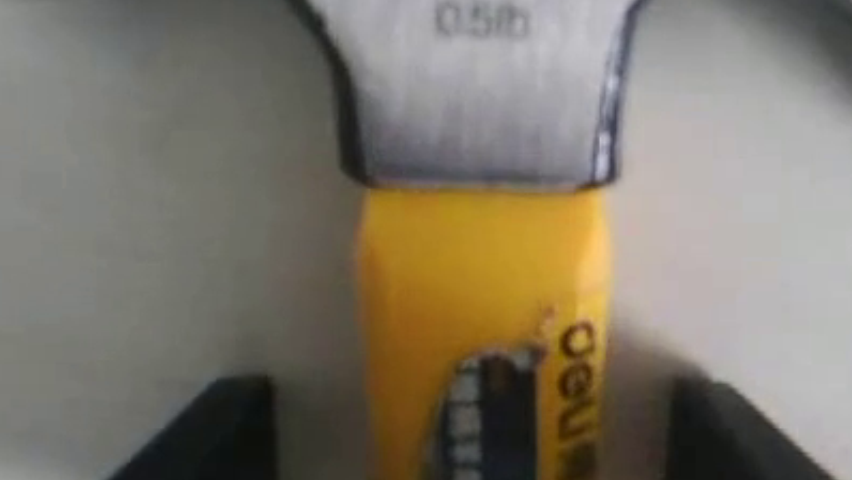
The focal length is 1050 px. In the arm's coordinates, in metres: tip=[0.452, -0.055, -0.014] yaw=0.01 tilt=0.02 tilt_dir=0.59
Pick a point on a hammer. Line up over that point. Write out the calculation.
Hammer: pixel (474, 118)
Where the gripper would land: (484, 456)
Gap right in the image ≈ -0.003 m
Gap up in the image ≈ 0.046 m
Image right, in the arm's axes = (cos(yaw), sin(yaw)) = (cos(0.01), sin(0.01)) = (1.000, 0.010)
Image up, in the arm's axes = (-sin(yaw), cos(yaw)) = (-0.010, 1.000)
Move = gap right × image right + gap up × image up = -0.003 × (1.000, 0.010) + 0.046 × (-0.010, 1.000) = (-0.003, 0.046) m
New position = tip + move = (0.452, -0.055) + (-0.003, 0.046) = (0.449, -0.009) m
Distance to move = √((-0.003)² + 0.046²) = 0.046 m
Lined up to begin with (within 0.02 m)? 0.046 ≥ 0.02, so no
